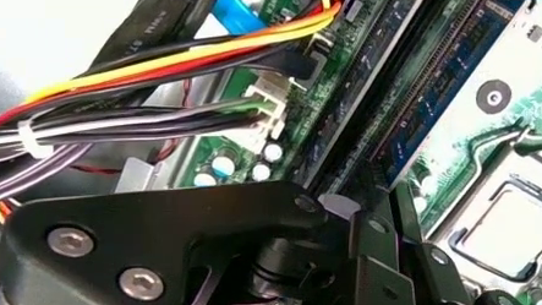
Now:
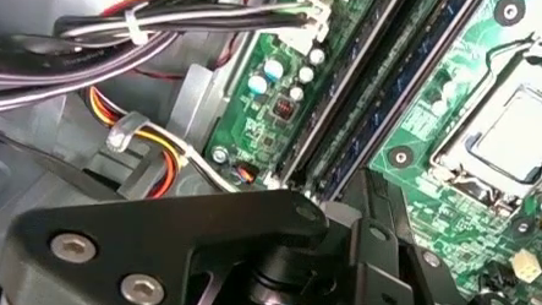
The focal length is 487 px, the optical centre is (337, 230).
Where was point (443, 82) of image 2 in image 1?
[421, 175]
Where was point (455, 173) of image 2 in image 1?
hidden
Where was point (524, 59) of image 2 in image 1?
[511, 149]
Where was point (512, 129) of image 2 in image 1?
[501, 224]
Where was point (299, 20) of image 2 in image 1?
[247, 118]
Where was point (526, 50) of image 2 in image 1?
[514, 139]
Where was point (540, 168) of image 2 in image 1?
[533, 264]
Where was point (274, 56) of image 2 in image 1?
[224, 150]
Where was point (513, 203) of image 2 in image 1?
hidden
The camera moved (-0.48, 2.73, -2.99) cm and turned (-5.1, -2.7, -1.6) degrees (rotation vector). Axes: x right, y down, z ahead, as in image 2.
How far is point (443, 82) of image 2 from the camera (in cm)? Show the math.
Match in image 1: (421, 175)
Lens distortion: small
Without the rotation = (421, 175) rotated by (5.1, 2.7, 1.6) degrees = (448, 133)
Disparity in y = 133 − 82 = 51 px
Pixels from centre = 133 − 230 = -97 px
Depth = (focal length × move down − pixels from centre × move ahead) ÷ disparity = (487 × 2.73 − (-97) × (-2.99)) ÷ 51 = (1329.51 − 290.03) ÷ 51 = 1039.48 ÷ 51 = 20.4 cm
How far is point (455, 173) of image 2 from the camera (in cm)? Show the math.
Match in image 1: hidden, so can't triangulate
Depth ≈ 22.7 cm
